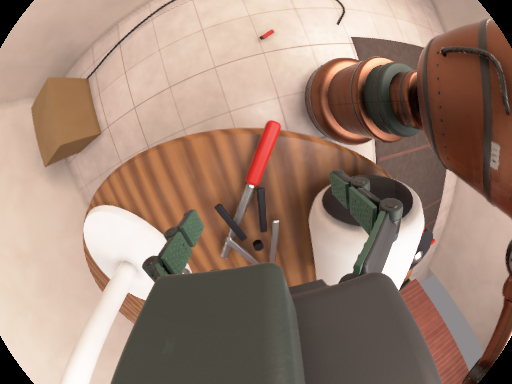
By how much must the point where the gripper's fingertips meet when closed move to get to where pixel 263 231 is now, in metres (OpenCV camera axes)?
(0.010, 0.080, 0.221)

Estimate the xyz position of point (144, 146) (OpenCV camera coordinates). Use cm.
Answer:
(-76.3, -31.1, 101.7)

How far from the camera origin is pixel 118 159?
3.416ft

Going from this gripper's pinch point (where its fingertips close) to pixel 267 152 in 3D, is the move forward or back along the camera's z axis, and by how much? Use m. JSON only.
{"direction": "forward", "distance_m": 0.138}

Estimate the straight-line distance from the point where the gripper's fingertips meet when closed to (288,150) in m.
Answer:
0.196

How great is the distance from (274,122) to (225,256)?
0.328 metres

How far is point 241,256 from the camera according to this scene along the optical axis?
0.447 meters

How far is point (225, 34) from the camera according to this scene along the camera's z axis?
0.747 meters

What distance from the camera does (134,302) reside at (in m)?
0.603

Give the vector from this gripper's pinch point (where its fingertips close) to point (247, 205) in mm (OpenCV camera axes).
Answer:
(-24, 18, 190)

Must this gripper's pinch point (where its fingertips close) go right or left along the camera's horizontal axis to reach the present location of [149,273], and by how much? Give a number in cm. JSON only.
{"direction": "left", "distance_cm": 8.3}

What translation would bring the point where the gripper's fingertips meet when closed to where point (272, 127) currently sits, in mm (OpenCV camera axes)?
(22, -121, 119)

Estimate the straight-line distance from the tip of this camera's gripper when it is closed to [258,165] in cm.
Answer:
15.8

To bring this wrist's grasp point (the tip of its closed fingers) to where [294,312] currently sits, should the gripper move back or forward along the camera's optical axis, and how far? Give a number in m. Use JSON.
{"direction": "back", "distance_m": 0.139}

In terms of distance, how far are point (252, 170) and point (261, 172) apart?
0.017m

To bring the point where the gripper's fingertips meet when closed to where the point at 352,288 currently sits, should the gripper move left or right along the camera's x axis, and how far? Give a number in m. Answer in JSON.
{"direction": "right", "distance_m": 0.020}

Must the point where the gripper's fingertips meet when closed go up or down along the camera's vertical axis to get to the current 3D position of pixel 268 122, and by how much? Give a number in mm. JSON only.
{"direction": "up", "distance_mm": 131}

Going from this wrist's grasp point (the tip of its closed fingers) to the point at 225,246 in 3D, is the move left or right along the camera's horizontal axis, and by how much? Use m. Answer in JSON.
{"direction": "left", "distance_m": 0.080}

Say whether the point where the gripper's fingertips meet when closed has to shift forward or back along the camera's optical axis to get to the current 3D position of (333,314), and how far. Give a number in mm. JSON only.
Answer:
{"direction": "back", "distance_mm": 138}
